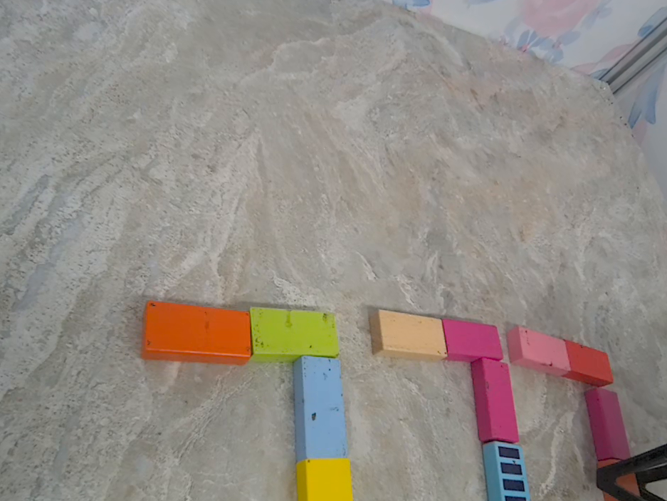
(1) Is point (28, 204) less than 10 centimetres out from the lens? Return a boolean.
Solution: False
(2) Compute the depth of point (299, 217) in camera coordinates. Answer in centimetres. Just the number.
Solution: 37.6
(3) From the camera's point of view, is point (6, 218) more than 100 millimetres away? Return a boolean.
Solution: True
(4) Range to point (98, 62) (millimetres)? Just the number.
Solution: 358
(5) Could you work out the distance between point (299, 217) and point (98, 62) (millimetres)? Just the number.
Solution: 173
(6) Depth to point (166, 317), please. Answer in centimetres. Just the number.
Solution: 27.6
